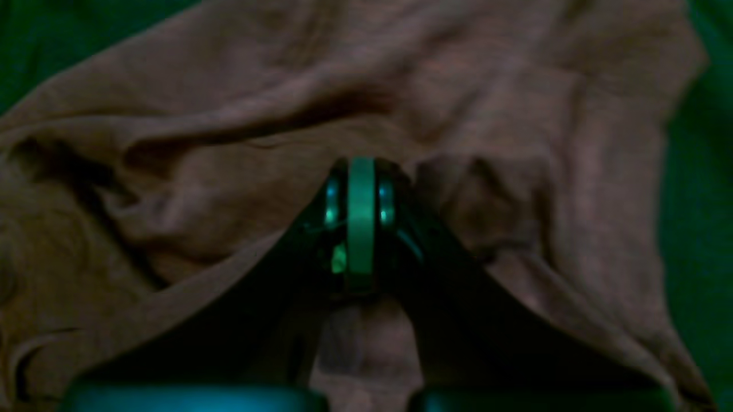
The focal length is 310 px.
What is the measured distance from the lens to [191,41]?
11.5 centimetres

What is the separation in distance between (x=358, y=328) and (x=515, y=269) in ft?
0.211

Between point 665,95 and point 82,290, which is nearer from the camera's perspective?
point 665,95

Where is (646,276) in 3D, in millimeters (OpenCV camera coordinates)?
(100, 25, 111)

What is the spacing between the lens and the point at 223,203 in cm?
11.8

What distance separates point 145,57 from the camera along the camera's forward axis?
116 millimetres

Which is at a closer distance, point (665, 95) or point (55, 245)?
point (665, 95)

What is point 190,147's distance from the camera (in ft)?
0.392

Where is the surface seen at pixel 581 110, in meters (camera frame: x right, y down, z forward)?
(0.069, -0.031, 0.100)

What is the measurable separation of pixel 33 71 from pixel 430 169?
171 millimetres

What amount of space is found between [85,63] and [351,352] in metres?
0.156

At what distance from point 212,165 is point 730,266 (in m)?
0.190

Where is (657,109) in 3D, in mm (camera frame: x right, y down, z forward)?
(92, -31, 98)

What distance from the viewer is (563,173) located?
10.4 centimetres

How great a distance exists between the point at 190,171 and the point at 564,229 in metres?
0.139

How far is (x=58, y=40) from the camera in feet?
0.411

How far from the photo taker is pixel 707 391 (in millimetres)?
118

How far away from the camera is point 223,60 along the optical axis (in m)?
0.115

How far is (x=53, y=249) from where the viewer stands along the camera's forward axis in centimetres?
13.1

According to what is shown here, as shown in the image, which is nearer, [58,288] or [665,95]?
[665,95]

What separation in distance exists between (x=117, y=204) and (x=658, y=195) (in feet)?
0.656
